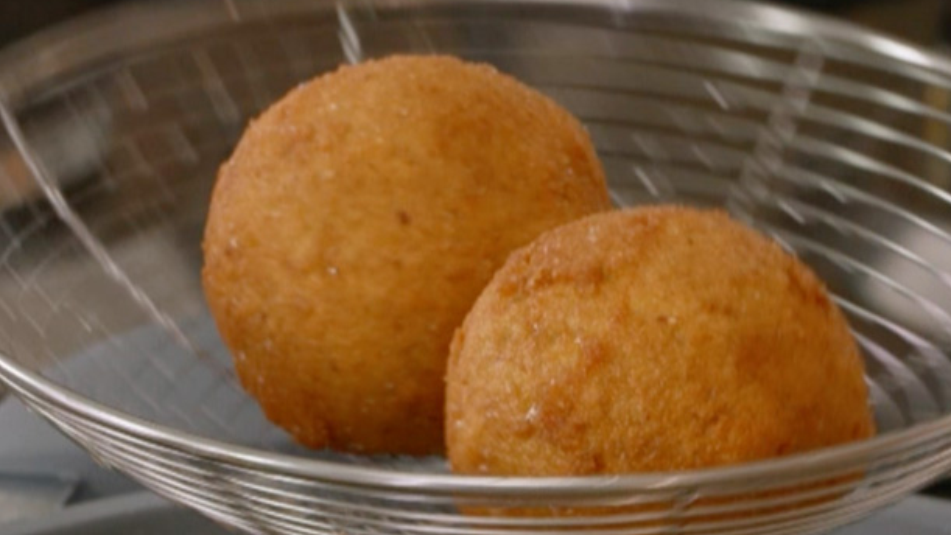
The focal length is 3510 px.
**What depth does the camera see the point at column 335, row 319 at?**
0.461 m

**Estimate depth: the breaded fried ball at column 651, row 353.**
0.440 m

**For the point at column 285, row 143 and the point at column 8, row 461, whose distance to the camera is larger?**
the point at column 8, row 461

